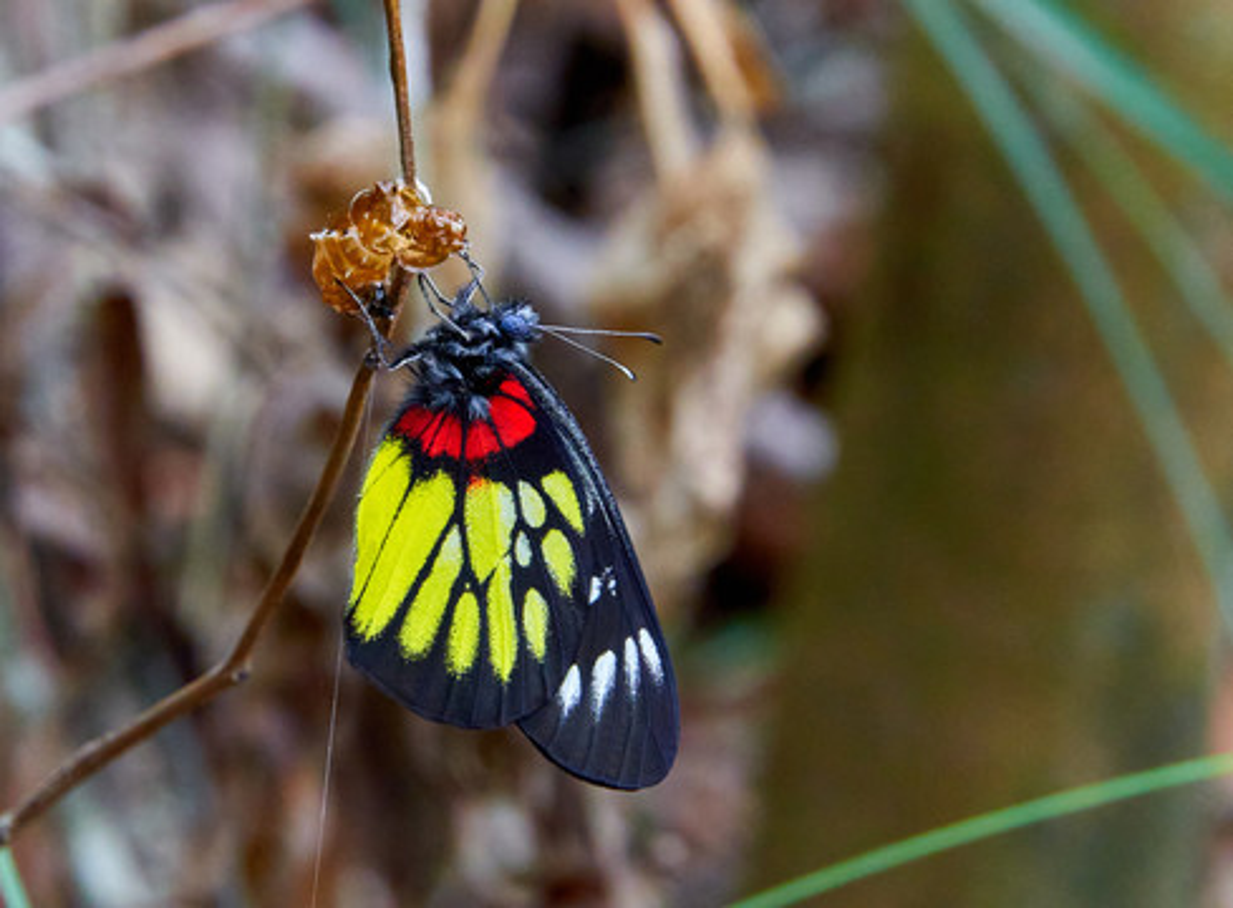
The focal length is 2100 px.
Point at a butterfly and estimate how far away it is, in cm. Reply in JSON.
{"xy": [508, 563], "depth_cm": 17.2}
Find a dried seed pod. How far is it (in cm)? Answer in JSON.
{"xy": [382, 240], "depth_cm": 13.4}
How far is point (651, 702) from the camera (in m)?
0.16
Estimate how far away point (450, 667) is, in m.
0.16
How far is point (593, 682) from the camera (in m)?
0.17
